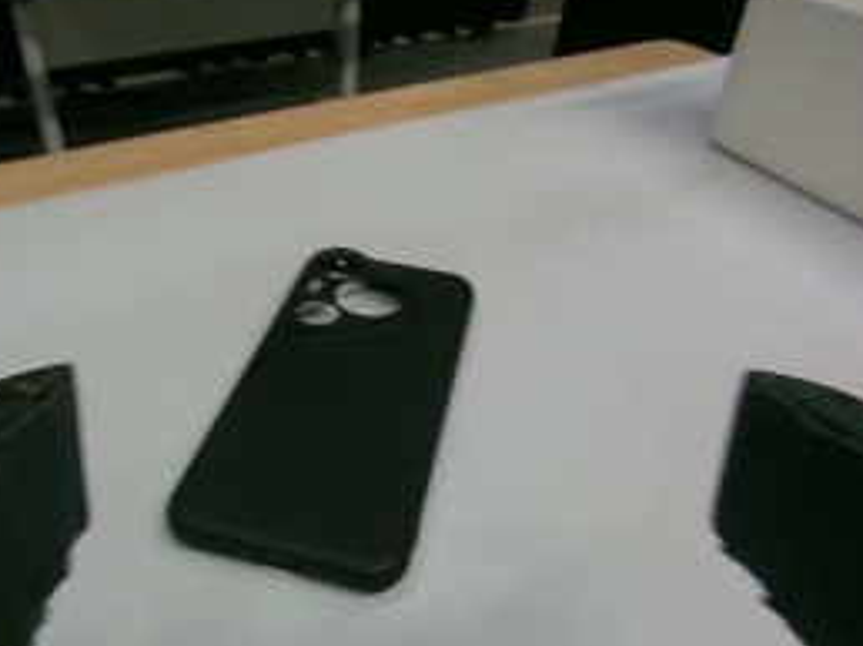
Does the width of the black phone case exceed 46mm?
yes
